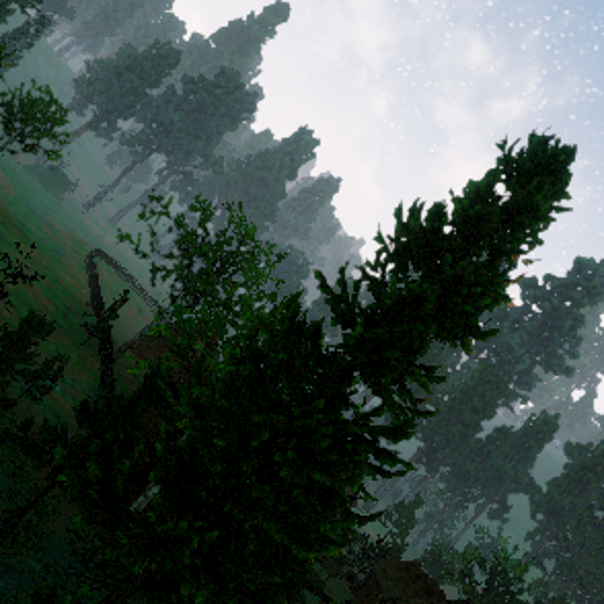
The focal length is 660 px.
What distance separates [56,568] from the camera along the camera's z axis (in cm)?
2812

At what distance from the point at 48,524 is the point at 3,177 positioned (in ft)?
202

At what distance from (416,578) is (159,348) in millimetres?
35939

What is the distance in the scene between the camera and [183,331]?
98.3 ft

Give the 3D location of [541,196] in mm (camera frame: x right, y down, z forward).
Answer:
(7065, -3101, 18461)

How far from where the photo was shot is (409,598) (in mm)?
54578

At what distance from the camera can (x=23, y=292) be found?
51.7m

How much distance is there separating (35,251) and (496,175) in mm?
53586

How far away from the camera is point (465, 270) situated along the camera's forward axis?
17974mm

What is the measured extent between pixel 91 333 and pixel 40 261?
12380mm

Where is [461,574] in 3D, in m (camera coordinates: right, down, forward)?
(17.25, 28.76, 68.83)

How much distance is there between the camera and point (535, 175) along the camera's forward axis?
64.2 ft

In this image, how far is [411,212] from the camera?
20283mm

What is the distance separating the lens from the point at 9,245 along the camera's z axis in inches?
2266

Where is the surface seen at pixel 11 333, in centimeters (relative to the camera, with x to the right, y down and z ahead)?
(-1247, 134, 3038)

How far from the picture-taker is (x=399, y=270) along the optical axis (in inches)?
831

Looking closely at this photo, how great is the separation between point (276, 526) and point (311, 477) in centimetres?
156

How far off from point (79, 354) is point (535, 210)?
40.9 metres
